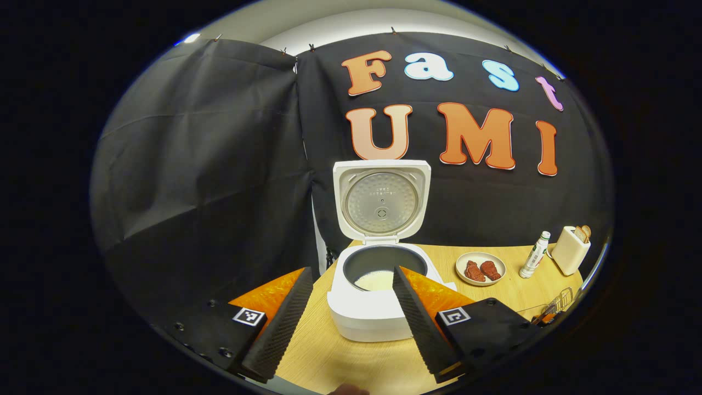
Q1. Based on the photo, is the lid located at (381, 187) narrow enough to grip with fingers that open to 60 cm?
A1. Yes

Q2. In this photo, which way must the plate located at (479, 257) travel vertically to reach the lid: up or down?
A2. Up

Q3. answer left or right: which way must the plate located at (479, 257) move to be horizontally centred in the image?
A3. Left

